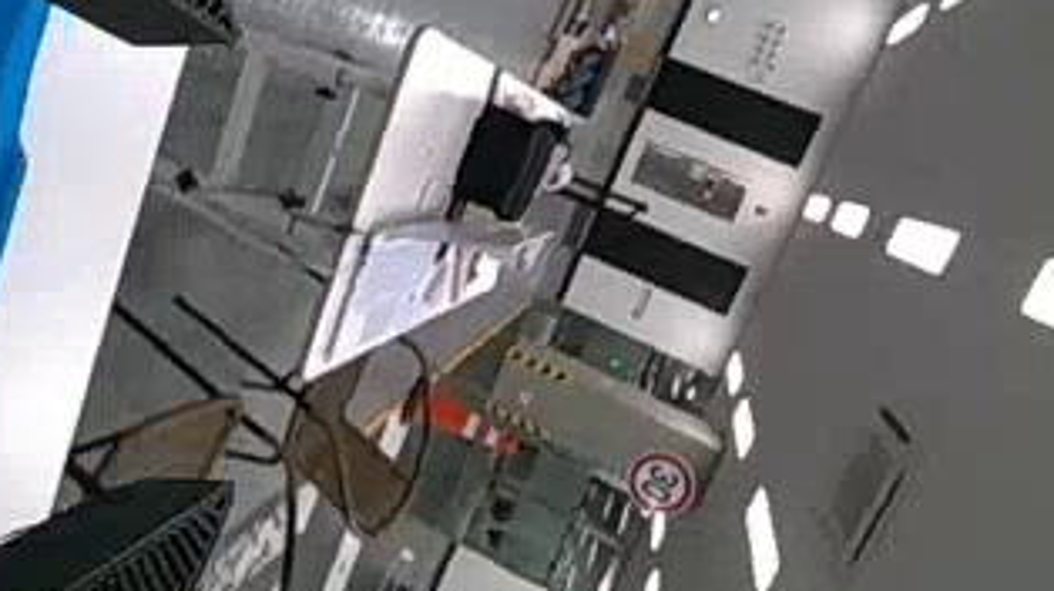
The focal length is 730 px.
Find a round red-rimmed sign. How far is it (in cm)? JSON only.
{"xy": [662, 475], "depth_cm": 487.0}
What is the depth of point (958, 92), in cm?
570.7
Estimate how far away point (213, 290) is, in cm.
214.1
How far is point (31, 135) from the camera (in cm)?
44.8
